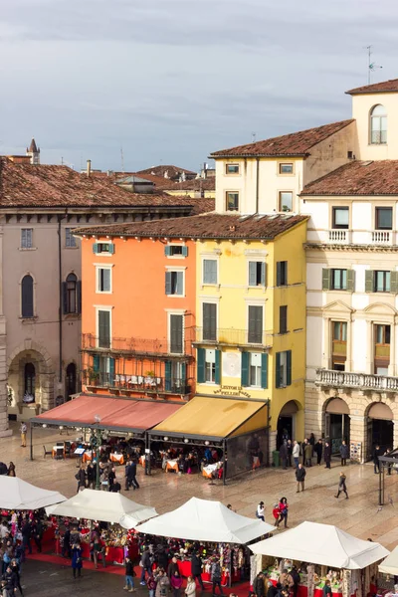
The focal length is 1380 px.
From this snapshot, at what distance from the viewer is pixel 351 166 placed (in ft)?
226

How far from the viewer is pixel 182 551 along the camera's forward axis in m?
47.5

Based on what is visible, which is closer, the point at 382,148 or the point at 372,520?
the point at 372,520

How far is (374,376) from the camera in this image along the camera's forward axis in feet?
210

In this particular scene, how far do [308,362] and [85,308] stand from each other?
11878mm

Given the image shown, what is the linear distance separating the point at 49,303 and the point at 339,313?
17442 mm

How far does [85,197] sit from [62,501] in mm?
28572

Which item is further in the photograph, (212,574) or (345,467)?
(345,467)

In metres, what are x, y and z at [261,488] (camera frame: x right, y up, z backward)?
(2.68, -8.16, -59.25)

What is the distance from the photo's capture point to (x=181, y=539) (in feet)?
158

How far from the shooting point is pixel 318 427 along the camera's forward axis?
6631 centimetres

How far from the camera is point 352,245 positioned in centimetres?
6456

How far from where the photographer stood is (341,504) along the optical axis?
56406 millimetres

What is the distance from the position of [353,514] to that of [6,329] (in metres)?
24.8

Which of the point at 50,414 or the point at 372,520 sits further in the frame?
the point at 50,414

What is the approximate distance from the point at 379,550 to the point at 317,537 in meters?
2.05

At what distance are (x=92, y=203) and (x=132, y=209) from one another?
2725 mm

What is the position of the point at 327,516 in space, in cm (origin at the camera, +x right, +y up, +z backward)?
(509, -862, -5434)

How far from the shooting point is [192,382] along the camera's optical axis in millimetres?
66125

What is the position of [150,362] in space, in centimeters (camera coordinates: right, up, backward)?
(-236, -313, -6719)

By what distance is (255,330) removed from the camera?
6431 centimetres
